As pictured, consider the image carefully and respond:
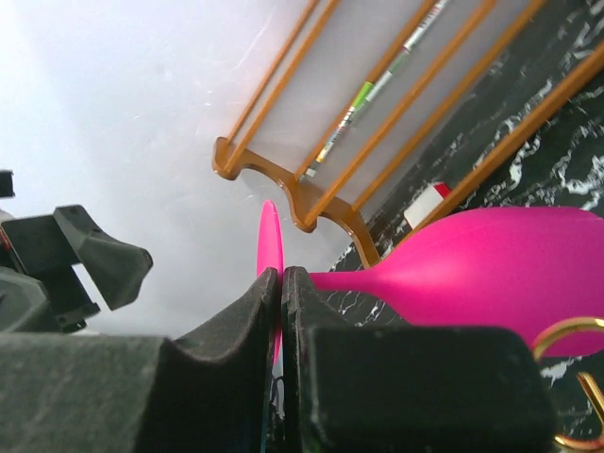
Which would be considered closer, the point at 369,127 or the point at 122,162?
the point at 369,127

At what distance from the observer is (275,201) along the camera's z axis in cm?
69.6

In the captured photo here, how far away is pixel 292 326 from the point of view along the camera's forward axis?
0.089 m

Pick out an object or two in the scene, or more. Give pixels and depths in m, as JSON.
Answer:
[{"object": "thin foot disc", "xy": [269, 237], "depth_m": 0.165}, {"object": "bowl", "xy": [500, 269], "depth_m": 0.164}]

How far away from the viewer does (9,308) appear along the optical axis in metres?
0.215

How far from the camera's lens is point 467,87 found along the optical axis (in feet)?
1.933

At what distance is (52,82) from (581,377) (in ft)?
2.365

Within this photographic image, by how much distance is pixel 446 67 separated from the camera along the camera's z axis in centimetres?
58.2

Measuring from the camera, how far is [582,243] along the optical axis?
0.570ft

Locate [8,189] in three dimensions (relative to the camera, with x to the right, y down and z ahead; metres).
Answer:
(-0.245, -0.034, 0.307)

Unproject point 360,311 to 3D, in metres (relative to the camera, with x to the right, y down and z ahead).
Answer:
(0.099, 0.139, 0.630)

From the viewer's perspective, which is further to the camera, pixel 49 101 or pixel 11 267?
pixel 49 101

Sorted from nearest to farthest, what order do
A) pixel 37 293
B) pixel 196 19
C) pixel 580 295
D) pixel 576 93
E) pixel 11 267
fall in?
pixel 580 295 < pixel 37 293 < pixel 11 267 < pixel 576 93 < pixel 196 19

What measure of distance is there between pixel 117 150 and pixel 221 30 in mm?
251

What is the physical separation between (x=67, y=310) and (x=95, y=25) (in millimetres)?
398

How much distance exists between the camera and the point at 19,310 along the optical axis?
0.212 metres

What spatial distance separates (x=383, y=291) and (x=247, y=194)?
0.527 meters

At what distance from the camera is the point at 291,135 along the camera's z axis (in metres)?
0.621
